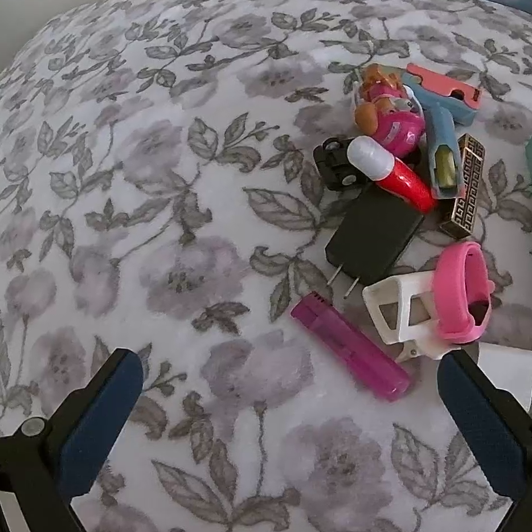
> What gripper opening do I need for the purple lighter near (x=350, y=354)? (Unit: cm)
about 2.1 cm
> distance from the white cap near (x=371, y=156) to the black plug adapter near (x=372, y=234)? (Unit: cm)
about 4.4 cm
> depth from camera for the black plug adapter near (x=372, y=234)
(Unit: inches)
about 7.8 in
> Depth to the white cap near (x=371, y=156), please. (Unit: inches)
about 7.2 in
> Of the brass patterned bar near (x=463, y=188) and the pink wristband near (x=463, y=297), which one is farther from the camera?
the brass patterned bar
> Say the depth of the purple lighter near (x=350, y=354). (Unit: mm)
about 190 mm
